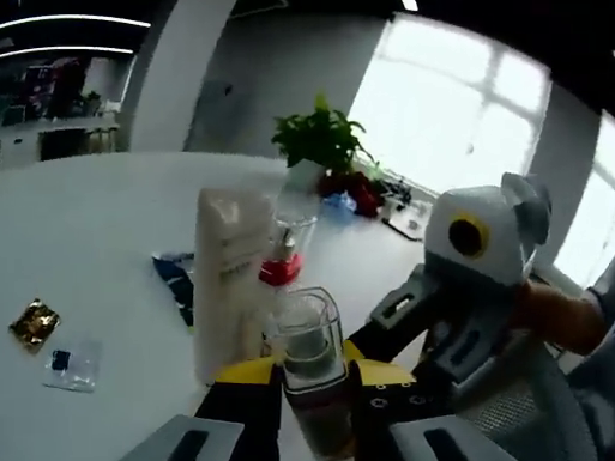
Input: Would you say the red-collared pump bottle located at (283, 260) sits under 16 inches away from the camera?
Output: Yes
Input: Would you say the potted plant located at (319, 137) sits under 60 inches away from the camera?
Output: Yes
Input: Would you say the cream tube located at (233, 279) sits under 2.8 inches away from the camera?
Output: No
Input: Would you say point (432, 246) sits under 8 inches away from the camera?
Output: Yes
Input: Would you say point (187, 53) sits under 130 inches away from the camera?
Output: Yes
